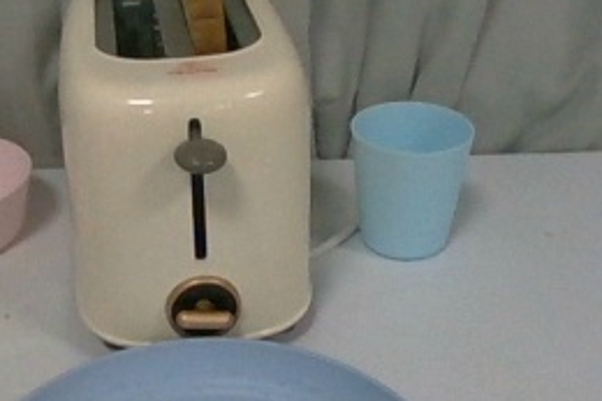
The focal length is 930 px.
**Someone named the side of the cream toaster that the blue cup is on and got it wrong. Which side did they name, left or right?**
left

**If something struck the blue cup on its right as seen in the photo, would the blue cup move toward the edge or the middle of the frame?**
the middle

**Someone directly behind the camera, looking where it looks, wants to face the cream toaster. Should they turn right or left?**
left

